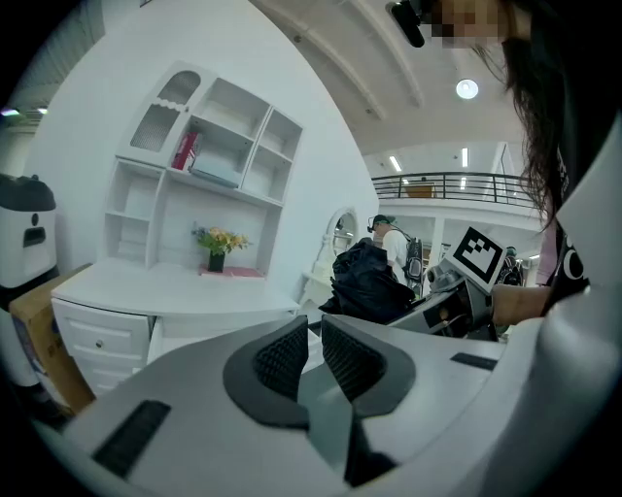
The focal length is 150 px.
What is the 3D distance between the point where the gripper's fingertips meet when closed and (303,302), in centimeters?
141.9

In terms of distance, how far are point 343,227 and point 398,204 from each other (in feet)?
10.279

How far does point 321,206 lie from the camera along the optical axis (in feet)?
4.946

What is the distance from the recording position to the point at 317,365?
1.618 ft

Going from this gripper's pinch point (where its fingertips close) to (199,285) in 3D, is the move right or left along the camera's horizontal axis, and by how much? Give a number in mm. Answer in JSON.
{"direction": "left", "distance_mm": 544}

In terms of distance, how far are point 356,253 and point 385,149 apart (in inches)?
239.23

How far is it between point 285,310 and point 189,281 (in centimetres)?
50.0

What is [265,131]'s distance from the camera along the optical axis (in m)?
0.962

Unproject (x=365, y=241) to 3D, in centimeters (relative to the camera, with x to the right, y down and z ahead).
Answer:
(7.3, -0.7, 19.7)

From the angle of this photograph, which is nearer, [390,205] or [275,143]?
[275,143]

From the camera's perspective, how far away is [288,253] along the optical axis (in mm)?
1326

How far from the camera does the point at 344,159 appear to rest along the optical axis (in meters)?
1.643

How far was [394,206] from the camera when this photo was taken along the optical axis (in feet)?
13.408

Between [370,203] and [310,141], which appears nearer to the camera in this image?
[310,141]

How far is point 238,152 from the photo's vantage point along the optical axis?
85.2 centimetres

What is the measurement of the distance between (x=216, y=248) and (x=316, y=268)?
1.029 metres

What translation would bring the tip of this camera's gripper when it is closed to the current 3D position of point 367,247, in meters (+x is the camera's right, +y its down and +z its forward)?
(0.065, -0.052, 0.079)

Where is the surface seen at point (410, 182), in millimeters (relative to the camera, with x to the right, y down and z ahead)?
(3139, -2055, 4028)

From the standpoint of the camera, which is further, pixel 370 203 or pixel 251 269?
pixel 370 203

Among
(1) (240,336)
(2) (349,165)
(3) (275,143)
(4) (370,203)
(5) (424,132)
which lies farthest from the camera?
(5) (424,132)

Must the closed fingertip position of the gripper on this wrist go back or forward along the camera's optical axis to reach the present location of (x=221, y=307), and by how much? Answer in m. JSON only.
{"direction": "forward", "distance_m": 0.371}

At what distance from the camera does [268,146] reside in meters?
1.009

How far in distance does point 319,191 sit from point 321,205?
0.143 metres

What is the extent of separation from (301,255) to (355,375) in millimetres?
1384

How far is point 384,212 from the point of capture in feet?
13.992

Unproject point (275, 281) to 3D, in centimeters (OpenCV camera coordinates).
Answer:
(-34.4, 32.5, 128.6)

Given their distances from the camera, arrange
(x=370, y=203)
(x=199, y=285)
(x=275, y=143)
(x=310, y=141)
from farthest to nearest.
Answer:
(x=370, y=203) > (x=310, y=141) > (x=275, y=143) > (x=199, y=285)
